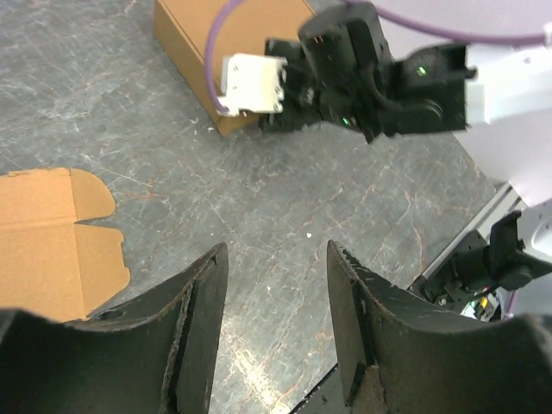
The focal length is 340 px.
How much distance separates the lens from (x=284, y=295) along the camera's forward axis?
1.391ft

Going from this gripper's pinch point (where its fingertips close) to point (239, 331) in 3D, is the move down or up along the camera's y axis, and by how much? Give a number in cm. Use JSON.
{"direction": "down", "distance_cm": 12.2}

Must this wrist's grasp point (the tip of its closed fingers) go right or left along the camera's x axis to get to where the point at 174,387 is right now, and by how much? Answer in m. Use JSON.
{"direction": "left", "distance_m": 0.021}

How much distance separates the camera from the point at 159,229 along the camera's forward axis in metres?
0.393

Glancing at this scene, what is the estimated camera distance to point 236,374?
366 millimetres

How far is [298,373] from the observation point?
1.292 ft

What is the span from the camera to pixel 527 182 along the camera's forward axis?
711mm

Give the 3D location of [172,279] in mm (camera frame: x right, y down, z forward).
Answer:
(-34, 22, 105)

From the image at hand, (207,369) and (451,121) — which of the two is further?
(451,121)

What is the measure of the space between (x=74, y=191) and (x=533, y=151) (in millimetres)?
799

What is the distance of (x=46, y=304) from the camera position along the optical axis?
1.052ft

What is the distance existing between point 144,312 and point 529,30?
2.539ft

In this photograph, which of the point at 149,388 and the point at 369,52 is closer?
the point at 149,388

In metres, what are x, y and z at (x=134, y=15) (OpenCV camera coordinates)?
(-0.218, -0.286, 0.499)

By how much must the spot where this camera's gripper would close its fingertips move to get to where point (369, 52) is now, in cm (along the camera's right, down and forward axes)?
(8.0, -15.7, 14.7)

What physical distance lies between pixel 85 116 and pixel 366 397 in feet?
1.461

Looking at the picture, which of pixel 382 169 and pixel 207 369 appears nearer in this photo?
pixel 207 369

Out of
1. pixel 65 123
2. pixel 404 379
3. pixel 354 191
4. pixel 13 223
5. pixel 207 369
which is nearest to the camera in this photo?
pixel 404 379

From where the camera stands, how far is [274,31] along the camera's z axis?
1.790ft

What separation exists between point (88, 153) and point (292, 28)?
1.254 feet

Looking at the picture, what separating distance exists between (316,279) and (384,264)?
0.122 metres

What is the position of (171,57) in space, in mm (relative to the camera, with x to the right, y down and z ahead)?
(-161, -220, 491)

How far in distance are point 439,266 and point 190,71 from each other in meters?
0.488

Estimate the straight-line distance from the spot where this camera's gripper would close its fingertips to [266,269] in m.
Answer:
0.285

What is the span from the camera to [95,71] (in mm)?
437

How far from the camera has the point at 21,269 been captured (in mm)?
324

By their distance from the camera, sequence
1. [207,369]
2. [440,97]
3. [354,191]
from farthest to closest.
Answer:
[354,191]
[440,97]
[207,369]
